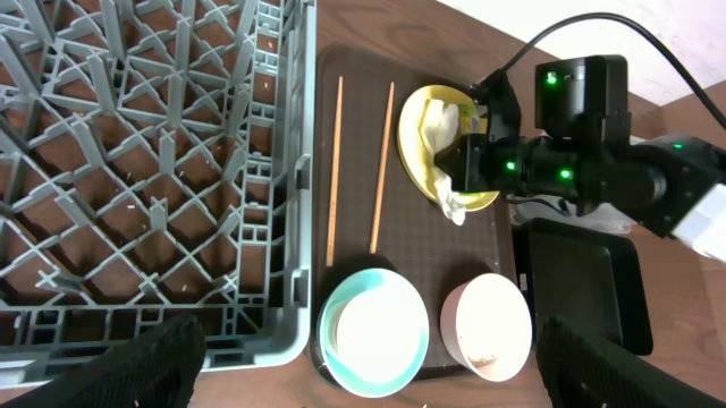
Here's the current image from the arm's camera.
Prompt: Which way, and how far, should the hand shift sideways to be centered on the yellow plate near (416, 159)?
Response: It's 0.066 m to the right.

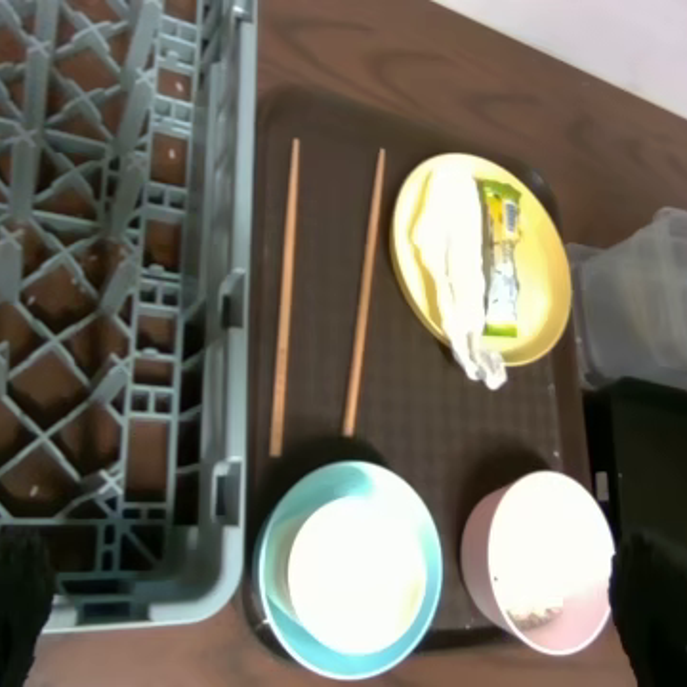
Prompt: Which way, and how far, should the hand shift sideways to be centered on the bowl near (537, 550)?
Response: It's 0.158 m to the right.

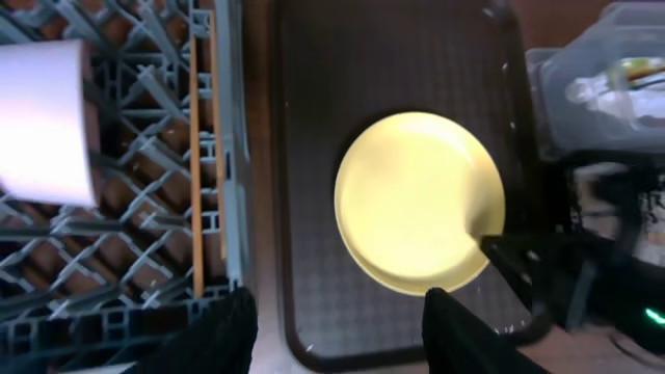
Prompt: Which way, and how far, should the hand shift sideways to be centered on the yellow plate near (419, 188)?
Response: It's 0.090 m to the right.

